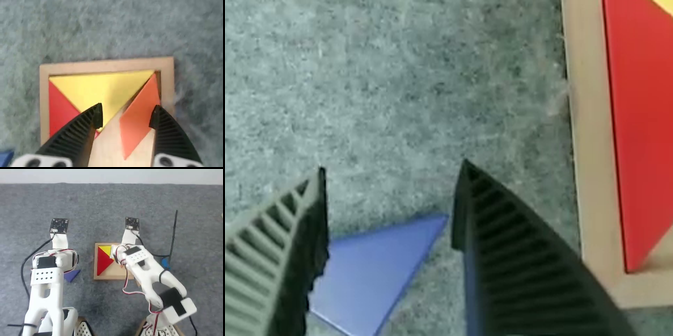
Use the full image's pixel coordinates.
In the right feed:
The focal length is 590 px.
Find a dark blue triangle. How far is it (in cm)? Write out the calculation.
Location: (372, 276)
Edge pixels: (336, 237), (409, 283)
Size in the image = √((409 − 336)² + (283 − 237)²) = 86 px
Real size ≈ 2.5 cm
Distance = focal length × real size ÷ size in the image = 590 × 2.5 ÷ 86 = 17.2 cm
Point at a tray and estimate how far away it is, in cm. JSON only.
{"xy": [579, 88], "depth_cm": 18.0}
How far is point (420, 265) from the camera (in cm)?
18.4
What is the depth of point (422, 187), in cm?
18.4
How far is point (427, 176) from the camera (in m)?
0.184
